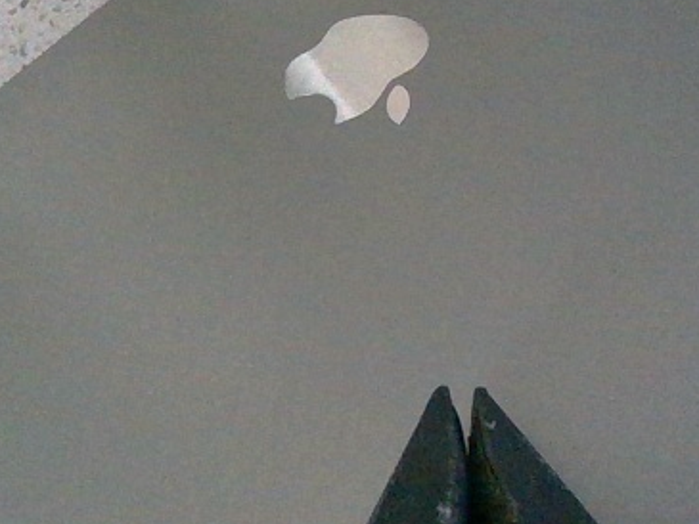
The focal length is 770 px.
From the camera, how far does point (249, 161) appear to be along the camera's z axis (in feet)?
0.66

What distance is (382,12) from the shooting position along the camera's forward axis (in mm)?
213

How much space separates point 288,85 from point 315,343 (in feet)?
0.25

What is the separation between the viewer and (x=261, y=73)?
0.21 m

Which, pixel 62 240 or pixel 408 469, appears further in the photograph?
pixel 62 240

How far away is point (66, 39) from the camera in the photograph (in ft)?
0.76

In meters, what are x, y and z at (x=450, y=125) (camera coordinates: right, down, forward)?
(0.025, -0.034, 0.189)

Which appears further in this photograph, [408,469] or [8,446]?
[8,446]

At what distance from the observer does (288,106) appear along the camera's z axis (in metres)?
0.21

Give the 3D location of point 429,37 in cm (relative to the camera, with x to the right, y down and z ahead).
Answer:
(2.2, -6.0, 20.3)

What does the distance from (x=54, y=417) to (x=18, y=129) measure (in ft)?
0.29

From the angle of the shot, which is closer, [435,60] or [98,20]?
[435,60]

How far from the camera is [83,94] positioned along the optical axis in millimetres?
222

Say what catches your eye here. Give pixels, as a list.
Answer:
- pale apple logo (357, 67)

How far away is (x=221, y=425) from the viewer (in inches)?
6.80

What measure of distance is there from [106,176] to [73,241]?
0.067 feet

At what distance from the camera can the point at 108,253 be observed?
0.20 metres

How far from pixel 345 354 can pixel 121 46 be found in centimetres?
12.0
